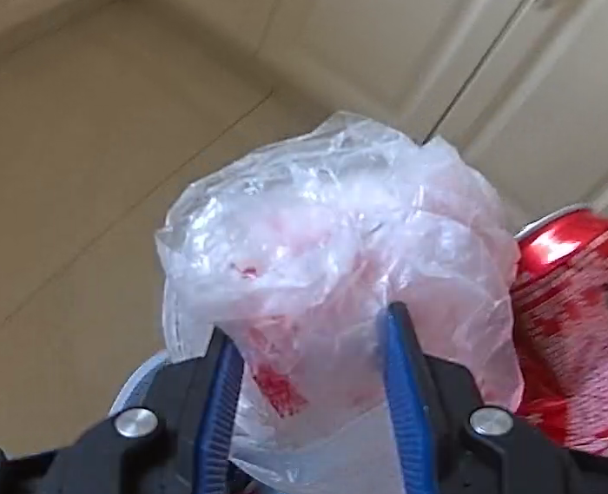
How much distance separates the camera from the spot at pixel (x=353, y=279)?
11.8 centimetres.
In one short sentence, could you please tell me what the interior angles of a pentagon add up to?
The interior angles of a pentagon add up to 540 degrees.
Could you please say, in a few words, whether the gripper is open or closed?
It is partly open.
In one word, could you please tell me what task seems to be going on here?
Cleaning
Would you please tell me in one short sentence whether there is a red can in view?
Yes, there is a red can on the right.
